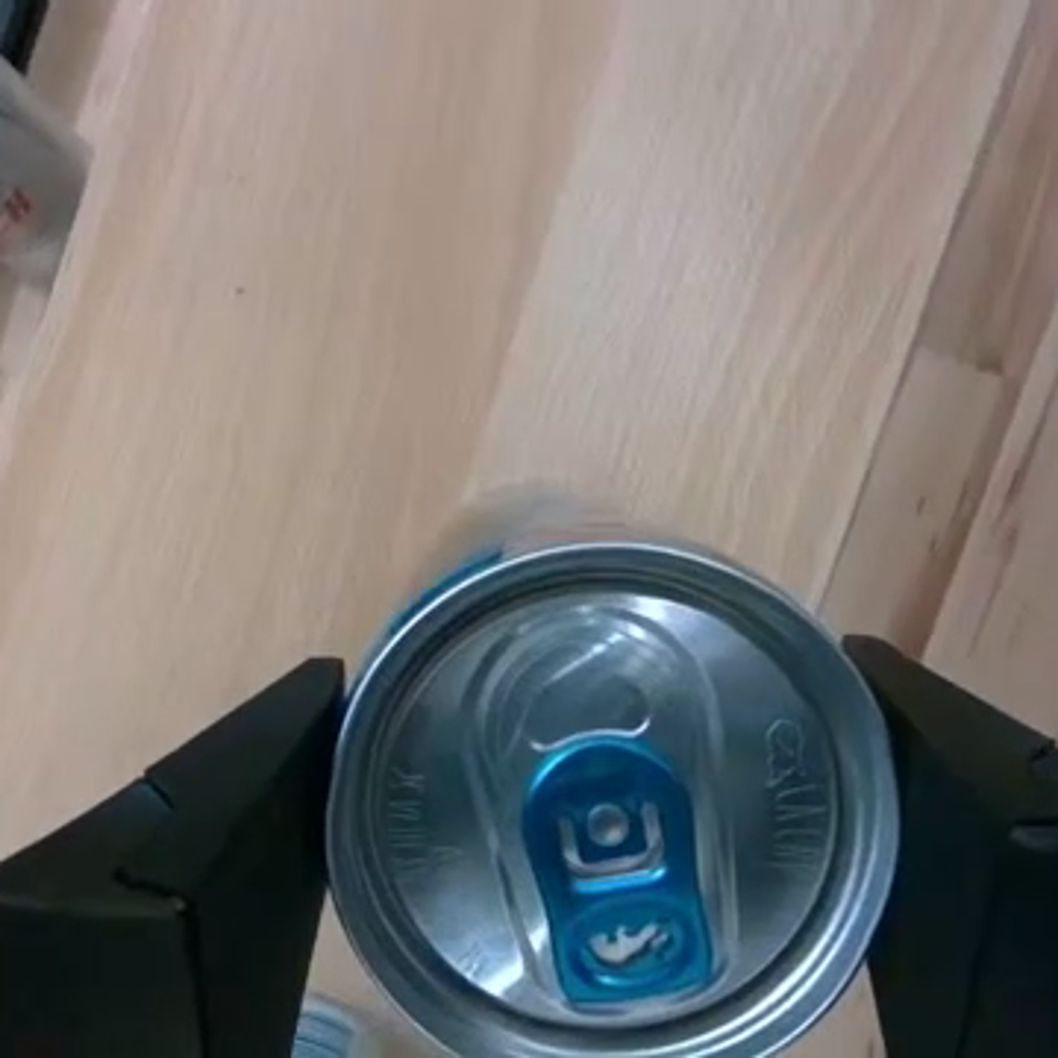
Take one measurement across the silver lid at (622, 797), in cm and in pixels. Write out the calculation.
Actual size: about 5.0 cm
Edge pixels: (333, 797), (894, 797)
Size in pixels = 894 - 333 = 561 px
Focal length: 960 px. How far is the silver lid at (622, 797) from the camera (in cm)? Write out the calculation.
Distance = focal length * actual size / size in pixels = 960 * 5.0 / 561 = 8.6 cm
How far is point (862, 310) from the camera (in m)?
0.22
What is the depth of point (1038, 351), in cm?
36.8
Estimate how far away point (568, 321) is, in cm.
22.3
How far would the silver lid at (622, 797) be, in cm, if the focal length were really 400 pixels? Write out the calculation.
Distance = focal length * actual size / size in pixels = 400 * 5.0 / 561 = 3.6 cm
